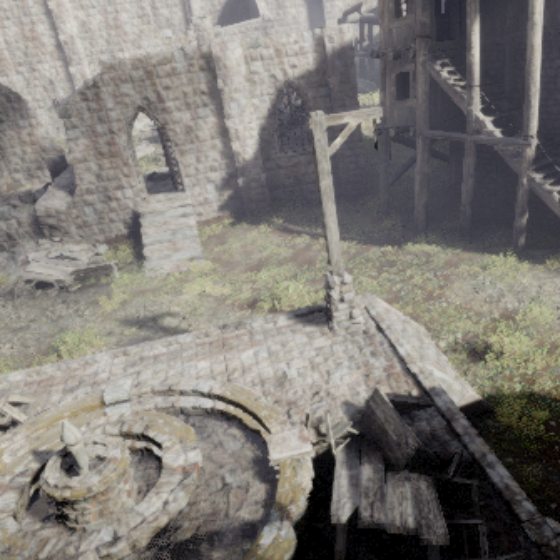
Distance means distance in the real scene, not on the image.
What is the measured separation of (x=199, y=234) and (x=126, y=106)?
246 inches

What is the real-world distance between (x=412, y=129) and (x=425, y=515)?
1766 centimetres

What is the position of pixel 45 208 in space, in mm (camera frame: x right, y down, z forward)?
(-10354, -3048, 25667)

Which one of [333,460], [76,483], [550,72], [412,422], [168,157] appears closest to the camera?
[76,483]

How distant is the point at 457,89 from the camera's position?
19496 millimetres

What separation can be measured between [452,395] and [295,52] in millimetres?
19400

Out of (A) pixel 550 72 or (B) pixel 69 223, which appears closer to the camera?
(A) pixel 550 72

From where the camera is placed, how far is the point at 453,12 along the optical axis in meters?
20.5

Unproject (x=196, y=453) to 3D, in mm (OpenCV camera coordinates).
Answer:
(-1212, 2598, 7824)

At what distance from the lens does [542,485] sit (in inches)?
359

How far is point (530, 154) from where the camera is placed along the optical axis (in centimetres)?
1757

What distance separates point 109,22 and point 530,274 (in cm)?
3675

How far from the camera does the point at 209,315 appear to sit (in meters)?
18.3

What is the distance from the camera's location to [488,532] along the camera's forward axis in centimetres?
679

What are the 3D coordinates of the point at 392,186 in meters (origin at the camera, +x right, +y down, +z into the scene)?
(5.61, -4.48, 26.55)

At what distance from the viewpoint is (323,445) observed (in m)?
9.05

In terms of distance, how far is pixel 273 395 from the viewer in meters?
10.7

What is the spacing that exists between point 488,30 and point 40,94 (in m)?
34.2

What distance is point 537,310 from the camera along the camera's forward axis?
559 inches

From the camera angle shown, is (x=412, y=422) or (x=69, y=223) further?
(x=69, y=223)

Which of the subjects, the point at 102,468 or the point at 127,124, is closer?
the point at 102,468

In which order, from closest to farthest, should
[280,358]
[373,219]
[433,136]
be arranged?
[280,358], [433,136], [373,219]

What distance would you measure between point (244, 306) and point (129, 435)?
987cm
